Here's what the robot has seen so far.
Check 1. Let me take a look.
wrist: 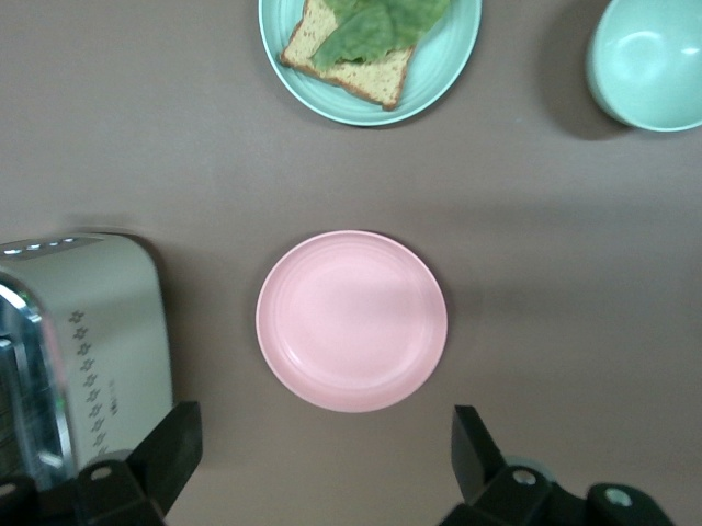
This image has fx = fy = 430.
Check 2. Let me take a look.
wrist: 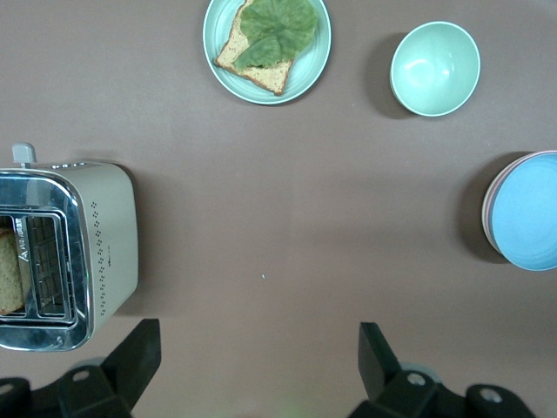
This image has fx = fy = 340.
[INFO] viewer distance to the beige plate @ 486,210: 570mm.
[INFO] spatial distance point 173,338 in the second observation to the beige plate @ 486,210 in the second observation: 614mm.
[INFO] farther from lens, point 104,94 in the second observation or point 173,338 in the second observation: Point 173,338 in the second observation.
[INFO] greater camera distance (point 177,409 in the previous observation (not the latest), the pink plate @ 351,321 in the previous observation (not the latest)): The pink plate @ 351,321 in the previous observation (not the latest).
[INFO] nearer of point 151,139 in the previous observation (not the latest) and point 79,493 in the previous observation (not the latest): Point 79,493 in the previous observation (not the latest).
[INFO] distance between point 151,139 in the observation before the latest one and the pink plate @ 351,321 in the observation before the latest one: 280mm.
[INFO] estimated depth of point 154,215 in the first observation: 448mm.
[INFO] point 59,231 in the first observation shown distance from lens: 456mm.
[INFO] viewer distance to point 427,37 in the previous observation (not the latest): 393mm.
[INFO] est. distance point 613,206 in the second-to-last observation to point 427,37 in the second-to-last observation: 248mm.
